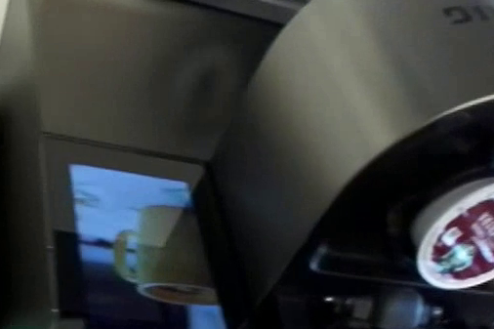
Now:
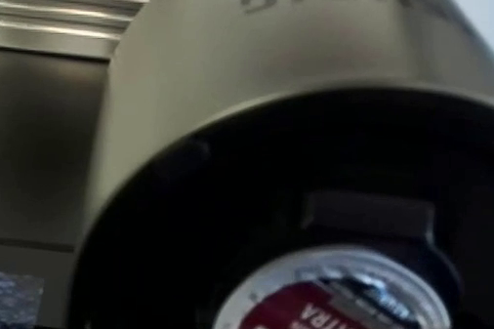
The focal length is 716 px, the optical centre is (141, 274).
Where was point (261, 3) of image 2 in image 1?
[460, 16]
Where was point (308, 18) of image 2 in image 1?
out of view
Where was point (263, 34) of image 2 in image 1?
[476, 42]
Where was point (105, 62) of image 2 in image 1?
out of view
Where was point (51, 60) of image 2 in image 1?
out of view
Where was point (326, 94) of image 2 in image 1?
out of view
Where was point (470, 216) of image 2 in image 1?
out of view
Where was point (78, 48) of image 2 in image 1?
out of view
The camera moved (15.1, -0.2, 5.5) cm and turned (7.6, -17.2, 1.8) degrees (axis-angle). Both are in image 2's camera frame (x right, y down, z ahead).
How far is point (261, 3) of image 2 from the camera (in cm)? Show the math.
Same point in image 1: (460, 16)
Lens distortion: small
Without the rotation = (460, 16) rotated by (-7.6, 17.2, -1.8) degrees = (736, 64)
Disparity in x = 736 - 261 = 475 px
Pixels from centre = 736 - 141 = 595 px
Depth = (focal length · move right - pixels from centre · move ahead) / disparity = (716 · 15.1 - 595 · 5.5) / 475 = (10811.6 - 3272.5) / 475 = 7539.1 / 475 = 15.9 cm
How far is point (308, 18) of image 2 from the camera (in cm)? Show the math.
Same point in image 1: out of view, so can't triangulate
Estimated depth ≈ 14.9 cm
